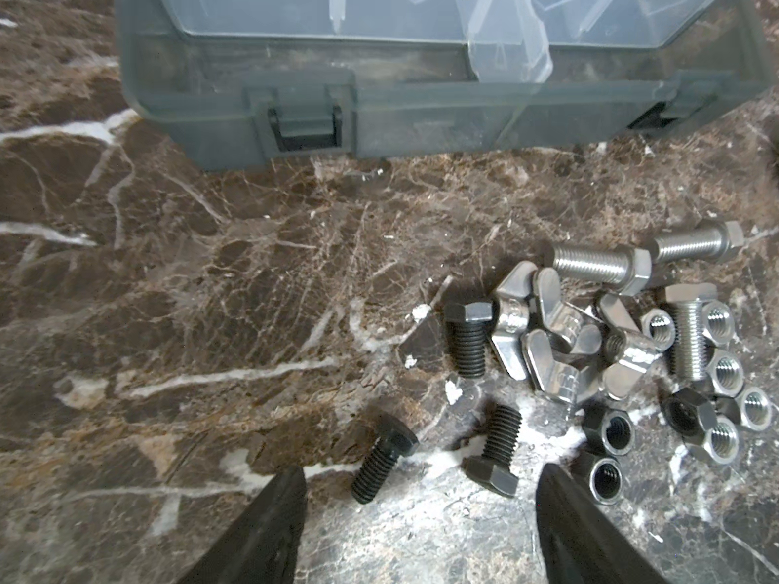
If this photo were mirrored left-to-right, would the silver screw at [717, 239] then appear to the left of the black screw at [398, 441]?
1) no 2) yes
2) yes
If the gripper's shell got scuffed by the silver screw at [717, 239], which side, right or left in the camera's view, would the scuff least likely be on?
1) right 2) left
2) left
